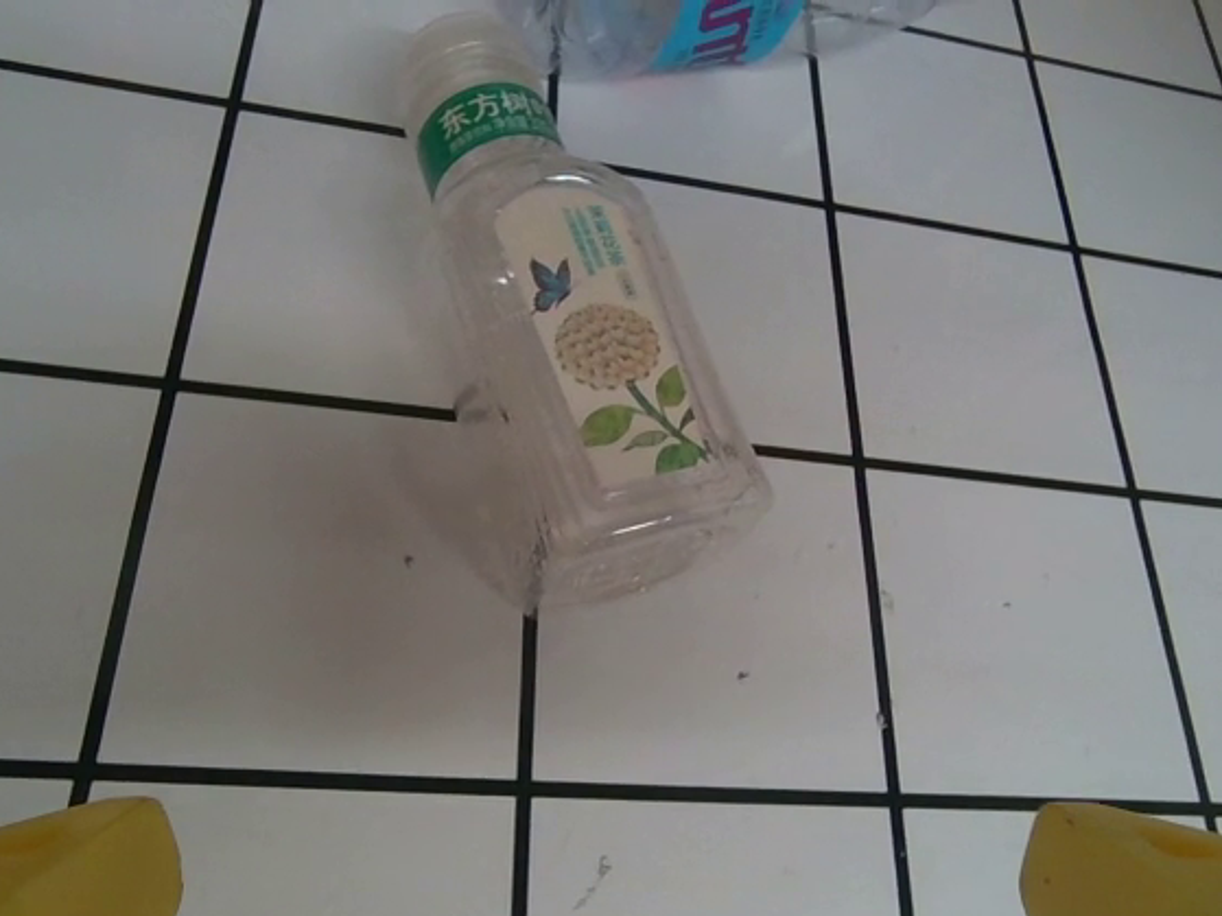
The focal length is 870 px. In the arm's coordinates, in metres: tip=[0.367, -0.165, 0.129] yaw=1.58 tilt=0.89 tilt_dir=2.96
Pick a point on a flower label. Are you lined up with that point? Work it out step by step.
Flower label: pixel (582, 370)
Where the gripper would land if it went straight down: (476, 872)
Offset right in the picture: about 0.011 m
Offset up in the picture: about 0.101 m
Picture right, in the arm's axes = (cos(yaw), sin(yaw)) = (cos(1.58), sin(1.58)) = (-0.009, 1.000)
Picture up, in the arm's axes = (-sin(yaw), cos(yaw)) = (-1.000, -0.009)
Move = offset right * picture right + offset up * picture up = 0.011 * (-0.009, 1.000) + 0.101 * (-1.000, -0.009) = (-0.101, 0.010) m
Target = tip + move = (0.367, -0.165) + (-0.101, 0.010) = (0.266, -0.155) m
Length of the move = sqrt((-0.101)^2 + 0.010^2) = 0.101 m
Lined up (within 0.02 m)? 0.101 >= 0.02, so no
